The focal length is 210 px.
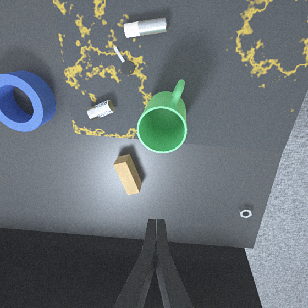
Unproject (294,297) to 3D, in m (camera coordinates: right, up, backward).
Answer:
(1.301, -1.326, -1.902)

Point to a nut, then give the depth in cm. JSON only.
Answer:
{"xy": [244, 209], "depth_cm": 50.7}

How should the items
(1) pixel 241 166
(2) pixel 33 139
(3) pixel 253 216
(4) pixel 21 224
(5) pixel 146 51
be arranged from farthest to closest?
(4) pixel 21 224 > (3) pixel 253 216 > (2) pixel 33 139 > (1) pixel 241 166 > (5) pixel 146 51

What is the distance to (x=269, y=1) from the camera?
0.321m

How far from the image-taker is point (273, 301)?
197.7cm

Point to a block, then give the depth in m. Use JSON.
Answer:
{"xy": [128, 174], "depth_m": 0.467}

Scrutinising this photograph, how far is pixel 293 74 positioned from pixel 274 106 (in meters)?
0.060

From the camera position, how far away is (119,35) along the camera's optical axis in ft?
1.207

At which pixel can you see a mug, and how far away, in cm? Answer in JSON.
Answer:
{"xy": [163, 122], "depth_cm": 43.2}

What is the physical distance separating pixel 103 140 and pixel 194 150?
0.690 ft

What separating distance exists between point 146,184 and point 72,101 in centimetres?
26.0

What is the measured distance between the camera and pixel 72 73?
1.346 ft

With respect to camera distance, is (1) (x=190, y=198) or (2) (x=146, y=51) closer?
(2) (x=146, y=51)

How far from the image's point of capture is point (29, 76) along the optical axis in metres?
0.402

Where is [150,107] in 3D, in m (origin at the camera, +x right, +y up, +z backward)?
(-0.005, 0.072, -0.319)

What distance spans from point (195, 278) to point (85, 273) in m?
0.336

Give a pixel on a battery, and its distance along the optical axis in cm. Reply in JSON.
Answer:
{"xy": [101, 110], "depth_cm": 41.2}

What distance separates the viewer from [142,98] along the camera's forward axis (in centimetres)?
41.7

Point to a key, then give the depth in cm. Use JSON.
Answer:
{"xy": [125, 64], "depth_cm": 38.7}

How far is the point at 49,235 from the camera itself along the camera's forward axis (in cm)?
76.2

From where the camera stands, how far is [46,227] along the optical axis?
0.652 m

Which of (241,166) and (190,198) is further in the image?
(190,198)
